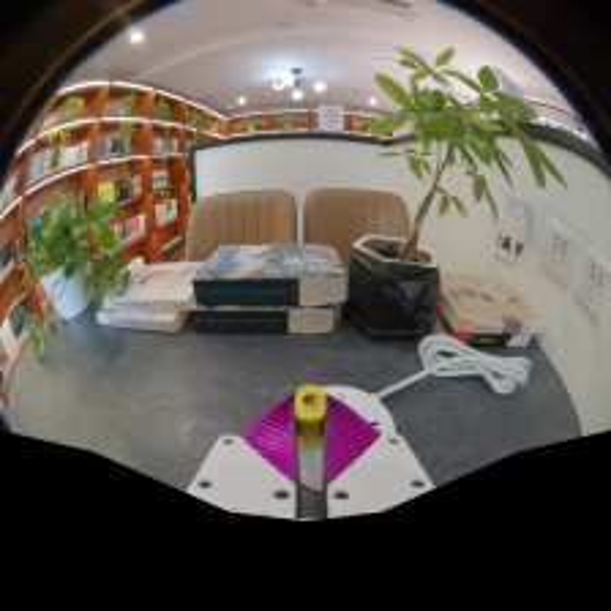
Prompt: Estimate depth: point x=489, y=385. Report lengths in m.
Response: 0.227 m

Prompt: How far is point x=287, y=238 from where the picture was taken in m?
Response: 0.776 m

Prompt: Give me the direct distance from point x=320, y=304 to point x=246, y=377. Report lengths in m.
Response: 0.131 m

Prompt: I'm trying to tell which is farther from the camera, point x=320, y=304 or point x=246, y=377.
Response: Point x=320, y=304

